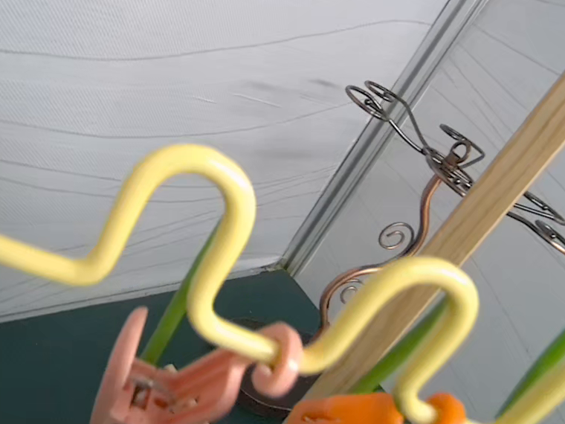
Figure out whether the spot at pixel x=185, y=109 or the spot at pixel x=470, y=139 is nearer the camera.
spot at pixel x=185, y=109
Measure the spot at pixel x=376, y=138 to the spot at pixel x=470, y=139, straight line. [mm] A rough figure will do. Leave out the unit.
124
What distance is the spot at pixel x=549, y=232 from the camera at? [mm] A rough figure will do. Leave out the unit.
449
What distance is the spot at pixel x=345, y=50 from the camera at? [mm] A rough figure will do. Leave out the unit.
601
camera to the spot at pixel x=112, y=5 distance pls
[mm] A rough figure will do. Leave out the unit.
365
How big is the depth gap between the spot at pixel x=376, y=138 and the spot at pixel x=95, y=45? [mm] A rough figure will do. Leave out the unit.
379
